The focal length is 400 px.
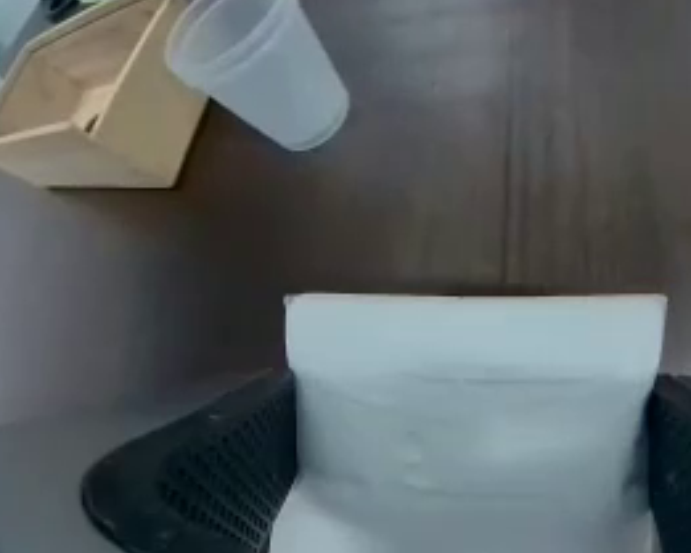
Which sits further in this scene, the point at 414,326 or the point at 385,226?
the point at 385,226

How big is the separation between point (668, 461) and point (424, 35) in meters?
0.240

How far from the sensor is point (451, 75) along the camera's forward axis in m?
0.197

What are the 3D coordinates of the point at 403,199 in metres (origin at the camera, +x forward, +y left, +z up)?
(0.194, -0.028, 0.037)

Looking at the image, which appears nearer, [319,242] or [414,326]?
[414,326]

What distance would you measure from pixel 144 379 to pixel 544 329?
246 millimetres

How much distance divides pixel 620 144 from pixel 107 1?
0.360 meters

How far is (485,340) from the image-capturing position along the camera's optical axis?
0.248 feet

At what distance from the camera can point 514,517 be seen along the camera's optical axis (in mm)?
77

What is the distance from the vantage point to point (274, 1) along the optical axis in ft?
0.550

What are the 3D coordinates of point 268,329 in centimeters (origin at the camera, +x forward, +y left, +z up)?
(21.4, 3.9, -2.7)

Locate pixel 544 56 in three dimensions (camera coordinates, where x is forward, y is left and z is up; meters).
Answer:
(0.173, -0.103, 0.116)

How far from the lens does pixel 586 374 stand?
0.225 feet

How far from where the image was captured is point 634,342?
2.56 inches

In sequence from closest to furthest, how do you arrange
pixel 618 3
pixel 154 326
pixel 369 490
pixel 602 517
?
pixel 602 517, pixel 369 490, pixel 618 3, pixel 154 326

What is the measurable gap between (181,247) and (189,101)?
0.102 m

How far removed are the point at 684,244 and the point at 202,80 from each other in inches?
8.86

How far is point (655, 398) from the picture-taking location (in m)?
0.066

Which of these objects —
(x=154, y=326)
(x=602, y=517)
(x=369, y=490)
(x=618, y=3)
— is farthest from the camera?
(x=154, y=326)

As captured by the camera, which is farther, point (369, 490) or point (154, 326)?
point (154, 326)

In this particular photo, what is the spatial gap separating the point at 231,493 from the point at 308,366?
0.030 m

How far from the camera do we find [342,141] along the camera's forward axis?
220 millimetres

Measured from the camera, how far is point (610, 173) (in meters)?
0.148
